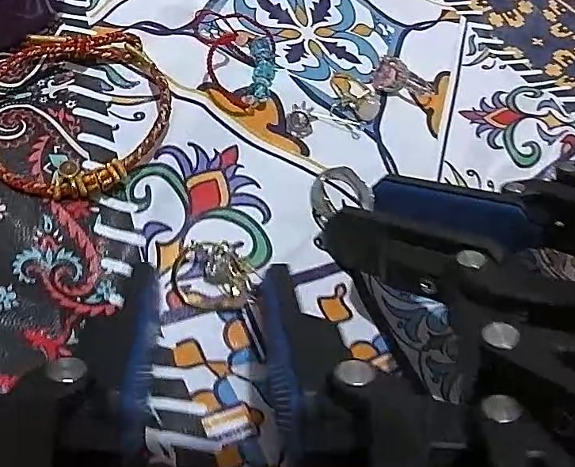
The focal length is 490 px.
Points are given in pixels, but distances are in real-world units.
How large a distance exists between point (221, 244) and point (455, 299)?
66 mm

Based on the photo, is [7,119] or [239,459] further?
[7,119]

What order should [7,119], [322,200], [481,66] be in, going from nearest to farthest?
[7,119], [322,200], [481,66]

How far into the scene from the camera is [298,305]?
0.359 ft

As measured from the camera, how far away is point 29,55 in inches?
5.39

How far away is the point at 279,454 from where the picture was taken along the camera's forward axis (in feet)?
0.349

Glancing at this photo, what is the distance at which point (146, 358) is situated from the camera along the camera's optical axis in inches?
3.44

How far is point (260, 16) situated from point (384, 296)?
12.6 cm

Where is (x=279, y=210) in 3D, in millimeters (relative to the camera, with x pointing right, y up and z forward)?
(-3, 7, 148)

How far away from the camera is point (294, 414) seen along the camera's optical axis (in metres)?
0.082

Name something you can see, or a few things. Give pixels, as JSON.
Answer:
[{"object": "gold ring", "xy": [212, 275]}]

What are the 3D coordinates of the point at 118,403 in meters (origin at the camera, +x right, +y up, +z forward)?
(-0.027, -0.029, 0.075)

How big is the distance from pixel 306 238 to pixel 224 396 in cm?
5.6

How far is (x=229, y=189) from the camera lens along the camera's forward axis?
0.145 metres

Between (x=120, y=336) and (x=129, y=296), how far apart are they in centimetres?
1.5

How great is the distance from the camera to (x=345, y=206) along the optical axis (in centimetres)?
15.7

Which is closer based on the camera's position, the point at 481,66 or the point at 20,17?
the point at 20,17

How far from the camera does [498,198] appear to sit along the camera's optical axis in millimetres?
135
